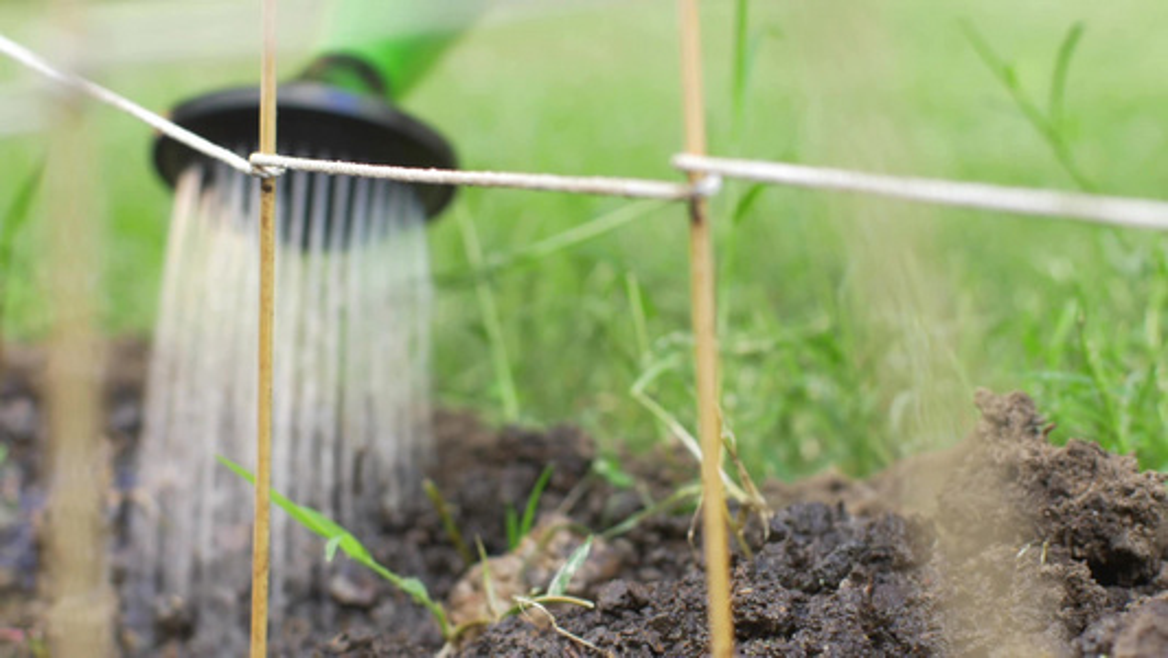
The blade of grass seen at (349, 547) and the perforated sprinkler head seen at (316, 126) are eight inches apart.
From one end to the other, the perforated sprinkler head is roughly four inches.
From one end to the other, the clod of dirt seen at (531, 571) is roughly two inches.
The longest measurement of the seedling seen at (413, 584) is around four inches.
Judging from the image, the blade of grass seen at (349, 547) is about three inches long.
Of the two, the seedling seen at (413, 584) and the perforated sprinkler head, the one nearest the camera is the seedling.
